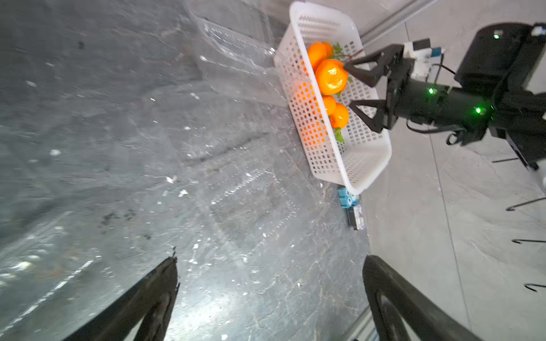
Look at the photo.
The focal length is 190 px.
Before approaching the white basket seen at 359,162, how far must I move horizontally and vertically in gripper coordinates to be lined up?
right 219mm, then down 128mm
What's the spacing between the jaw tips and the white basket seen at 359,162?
about 446mm
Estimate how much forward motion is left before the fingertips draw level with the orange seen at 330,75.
about 368mm
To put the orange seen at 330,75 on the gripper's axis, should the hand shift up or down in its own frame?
up
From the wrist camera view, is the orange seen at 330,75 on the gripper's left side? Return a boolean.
false
